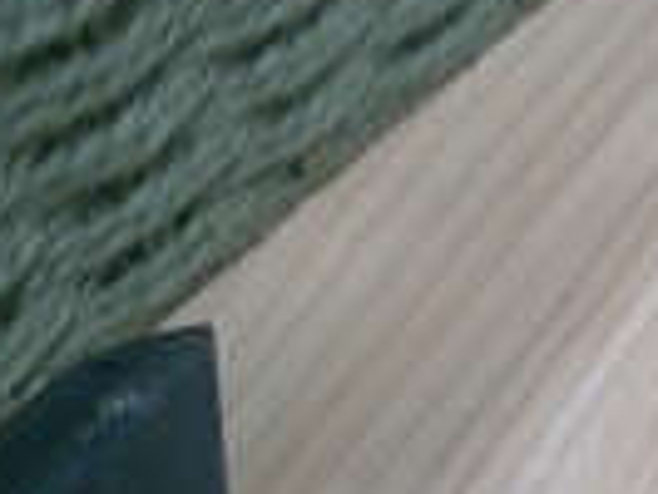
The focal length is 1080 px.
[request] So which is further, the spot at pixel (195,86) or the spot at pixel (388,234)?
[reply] The spot at pixel (388,234)
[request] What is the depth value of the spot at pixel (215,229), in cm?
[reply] 15.0 centimeters
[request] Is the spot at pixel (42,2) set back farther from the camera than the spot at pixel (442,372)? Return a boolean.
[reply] False
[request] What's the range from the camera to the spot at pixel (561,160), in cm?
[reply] 17.0 centimeters
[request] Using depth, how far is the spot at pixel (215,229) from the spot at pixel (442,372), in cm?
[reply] 3.6 centimeters
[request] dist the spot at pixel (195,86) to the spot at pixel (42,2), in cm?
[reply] 2.5 centimeters
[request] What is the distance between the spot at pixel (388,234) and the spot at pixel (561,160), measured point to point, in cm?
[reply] 3.2 centimeters
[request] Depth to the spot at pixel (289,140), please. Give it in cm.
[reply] 15.5 centimeters
